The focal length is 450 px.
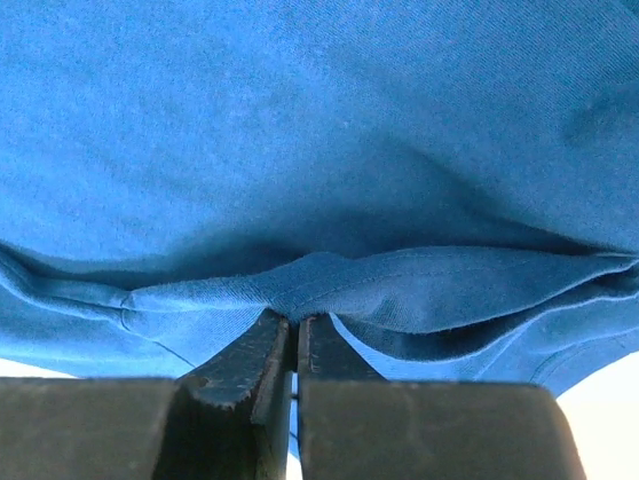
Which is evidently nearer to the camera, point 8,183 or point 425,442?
point 425,442

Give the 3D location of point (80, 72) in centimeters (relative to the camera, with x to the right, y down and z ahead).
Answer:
(-8.4, -5.9, 15.6)

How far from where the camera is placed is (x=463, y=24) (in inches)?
5.37

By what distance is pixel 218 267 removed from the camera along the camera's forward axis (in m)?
0.205

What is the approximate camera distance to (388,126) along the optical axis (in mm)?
156

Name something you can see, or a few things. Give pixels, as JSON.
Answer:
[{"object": "navy cloth", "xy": [397, 285]}]

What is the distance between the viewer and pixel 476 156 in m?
0.157

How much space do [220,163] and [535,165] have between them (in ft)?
0.375

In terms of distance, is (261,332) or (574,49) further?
(574,49)

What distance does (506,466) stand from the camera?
30mm

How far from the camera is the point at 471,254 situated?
0.176 metres

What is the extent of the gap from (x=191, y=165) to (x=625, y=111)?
0.154m

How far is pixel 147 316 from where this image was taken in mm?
219

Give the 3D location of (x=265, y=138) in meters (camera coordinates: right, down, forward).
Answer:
(-0.020, -0.037, 0.165)

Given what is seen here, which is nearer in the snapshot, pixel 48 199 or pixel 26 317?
pixel 48 199

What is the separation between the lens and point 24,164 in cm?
17.8

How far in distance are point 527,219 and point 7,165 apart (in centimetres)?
20.6

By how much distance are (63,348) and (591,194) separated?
248 mm
